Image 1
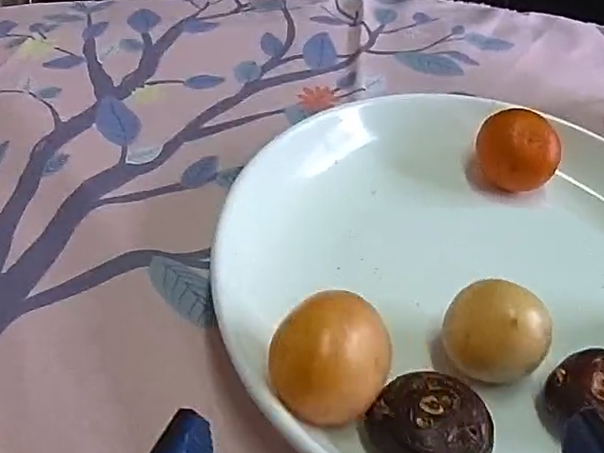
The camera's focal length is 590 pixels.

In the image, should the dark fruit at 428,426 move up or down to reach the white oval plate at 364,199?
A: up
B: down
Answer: A
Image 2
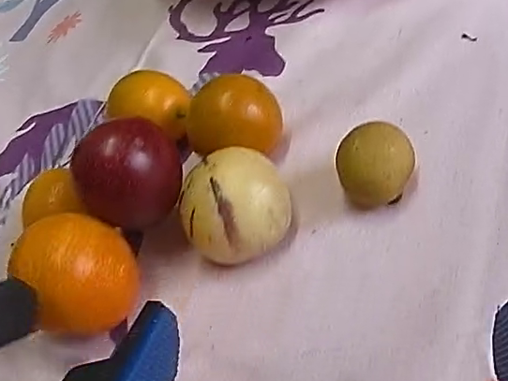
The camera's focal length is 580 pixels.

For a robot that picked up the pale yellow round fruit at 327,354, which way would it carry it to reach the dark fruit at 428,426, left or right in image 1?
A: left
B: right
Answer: B
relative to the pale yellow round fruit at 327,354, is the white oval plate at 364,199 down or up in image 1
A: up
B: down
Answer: A
